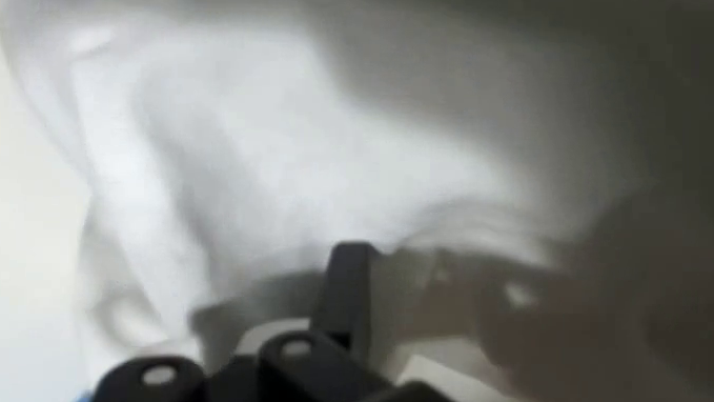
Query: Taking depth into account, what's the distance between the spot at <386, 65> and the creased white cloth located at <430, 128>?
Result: approximately 0.015 meters
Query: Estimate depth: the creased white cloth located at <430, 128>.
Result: approximately 0.149 meters
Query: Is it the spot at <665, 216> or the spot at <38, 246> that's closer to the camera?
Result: the spot at <665, 216>
